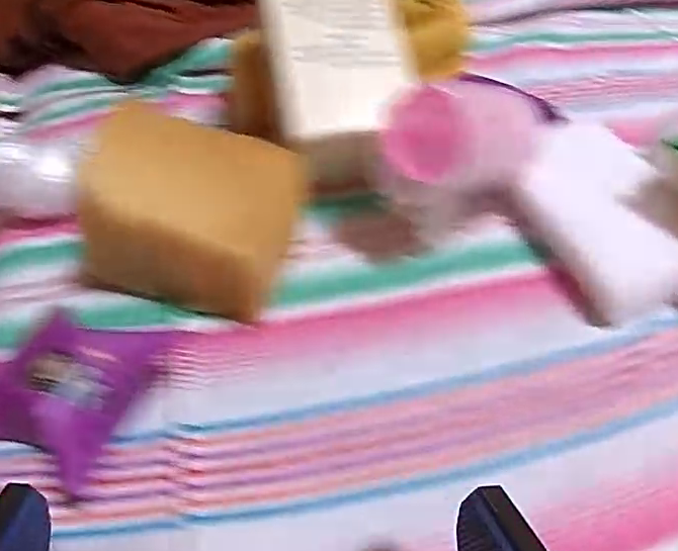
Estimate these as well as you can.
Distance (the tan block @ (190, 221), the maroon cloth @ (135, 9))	23.5 cm.
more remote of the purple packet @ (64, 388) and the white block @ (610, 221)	The white block.
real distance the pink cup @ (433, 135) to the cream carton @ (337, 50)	6.2 cm.
